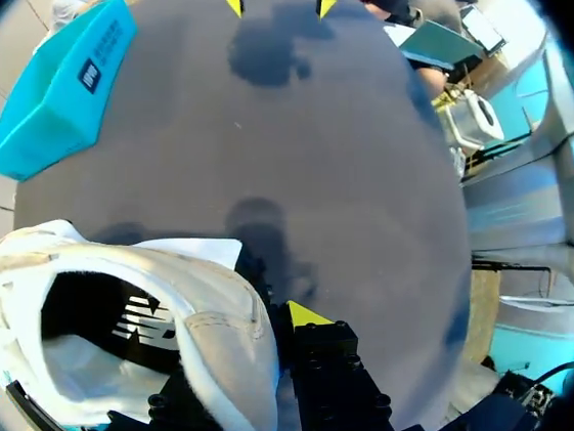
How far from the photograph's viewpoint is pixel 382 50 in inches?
13.83

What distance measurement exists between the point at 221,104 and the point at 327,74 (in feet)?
0.619

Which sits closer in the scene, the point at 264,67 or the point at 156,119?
the point at 156,119

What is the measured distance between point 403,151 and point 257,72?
0.268 meters

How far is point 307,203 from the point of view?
27.1cm

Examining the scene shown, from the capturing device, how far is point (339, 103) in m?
0.302

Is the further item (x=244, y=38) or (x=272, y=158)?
(x=244, y=38)

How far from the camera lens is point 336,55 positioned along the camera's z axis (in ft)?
1.061

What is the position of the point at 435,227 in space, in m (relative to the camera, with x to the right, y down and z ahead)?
(0.246, 0.019, 0.297)

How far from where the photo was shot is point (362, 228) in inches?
10.89

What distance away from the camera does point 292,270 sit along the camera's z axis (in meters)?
0.256

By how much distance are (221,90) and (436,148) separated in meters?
0.387

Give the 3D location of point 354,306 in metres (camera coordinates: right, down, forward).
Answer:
(0.091, 0.120, 0.260)

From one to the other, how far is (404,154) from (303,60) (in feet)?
0.767

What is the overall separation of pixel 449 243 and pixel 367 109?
267 mm

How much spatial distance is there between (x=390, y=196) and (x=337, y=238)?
4.19 inches

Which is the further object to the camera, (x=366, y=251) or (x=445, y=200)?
(x=445, y=200)

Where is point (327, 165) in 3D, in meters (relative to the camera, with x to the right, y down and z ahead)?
(0.055, -0.067, 0.282)

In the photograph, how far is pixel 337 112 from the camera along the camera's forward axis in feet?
0.980

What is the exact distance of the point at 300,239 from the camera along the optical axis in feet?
0.862

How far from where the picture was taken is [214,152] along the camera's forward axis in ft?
0.864
